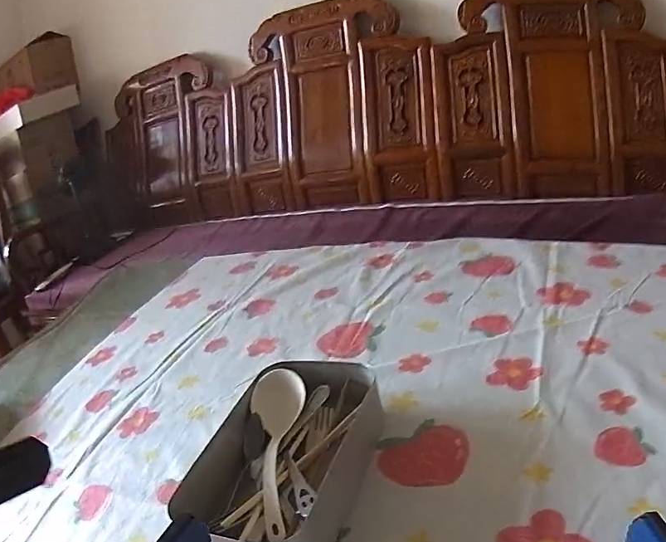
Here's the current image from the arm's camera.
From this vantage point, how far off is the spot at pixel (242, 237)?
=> 1512 mm
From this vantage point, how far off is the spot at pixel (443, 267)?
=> 748 mm
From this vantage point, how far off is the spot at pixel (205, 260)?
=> 1043 mm
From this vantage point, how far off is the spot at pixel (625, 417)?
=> 384 mm
